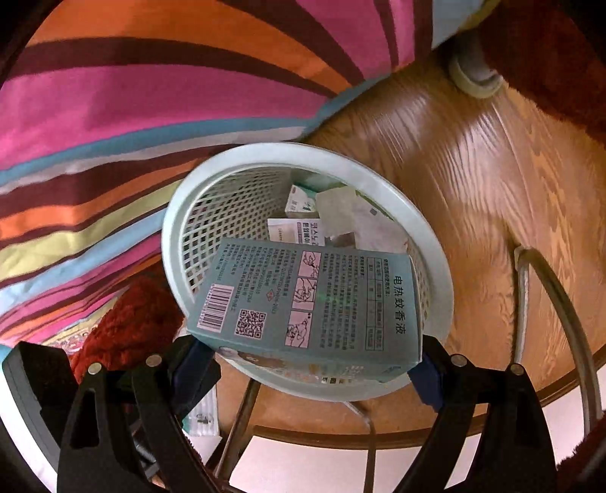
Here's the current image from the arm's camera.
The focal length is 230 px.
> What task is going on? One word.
Grasping
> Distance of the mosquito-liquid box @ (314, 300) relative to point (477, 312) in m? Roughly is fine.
0.42
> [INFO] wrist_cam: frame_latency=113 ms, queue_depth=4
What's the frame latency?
113 ms
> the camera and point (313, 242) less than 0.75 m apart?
yep
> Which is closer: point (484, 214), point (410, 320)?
point (410, 320)
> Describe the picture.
A black gripper holds a teal box with Chinese text over a pale plastic basket of small packages, on a wooden surface beside a colourful striped fabric.
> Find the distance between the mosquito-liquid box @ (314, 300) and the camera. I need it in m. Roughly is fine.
0.09
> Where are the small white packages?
The small white packages are in the round plastic basket.
